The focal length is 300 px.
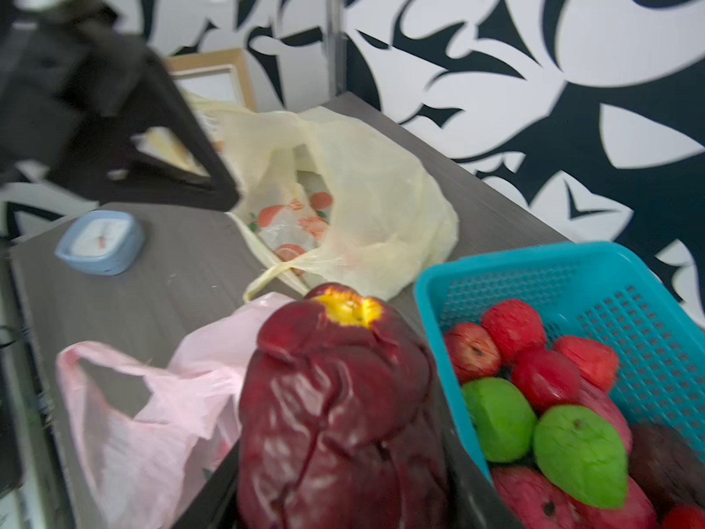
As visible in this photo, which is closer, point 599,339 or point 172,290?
point 599,339

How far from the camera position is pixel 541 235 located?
0.488 metres

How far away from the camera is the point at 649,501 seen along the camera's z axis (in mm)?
251

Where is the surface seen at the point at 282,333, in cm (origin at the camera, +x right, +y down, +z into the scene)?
(-1.7, 1.6, 7.2)

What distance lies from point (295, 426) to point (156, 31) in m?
0.641

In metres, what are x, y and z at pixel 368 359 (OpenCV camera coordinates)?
(0.004, 0.020, 0.068)

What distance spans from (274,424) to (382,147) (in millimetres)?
389

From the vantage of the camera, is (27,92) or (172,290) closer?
(27,92)

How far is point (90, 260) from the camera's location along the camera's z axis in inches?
16.67

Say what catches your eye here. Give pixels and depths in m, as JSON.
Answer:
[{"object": "dark red apple", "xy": [335, 390], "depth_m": 0.063}]

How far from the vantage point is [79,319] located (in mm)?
413

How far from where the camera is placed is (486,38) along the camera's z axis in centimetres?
46.8

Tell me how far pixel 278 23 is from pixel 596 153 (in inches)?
23.77

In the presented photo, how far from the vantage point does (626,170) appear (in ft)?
1.361

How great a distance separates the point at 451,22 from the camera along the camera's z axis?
49.7 centimetres

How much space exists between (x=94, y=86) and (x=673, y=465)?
0.469 metres

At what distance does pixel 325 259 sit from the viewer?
1.344 feet

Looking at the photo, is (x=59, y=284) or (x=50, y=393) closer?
(x=50, y=393)
